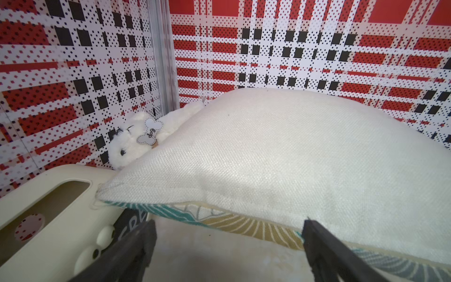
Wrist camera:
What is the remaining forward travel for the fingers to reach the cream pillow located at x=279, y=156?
0.07 meters.
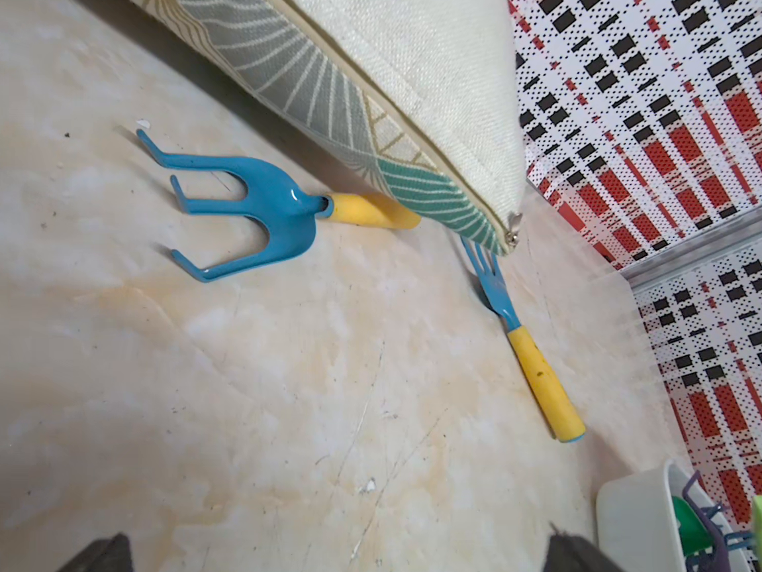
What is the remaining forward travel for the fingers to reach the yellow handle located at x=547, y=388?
0.26 meters.
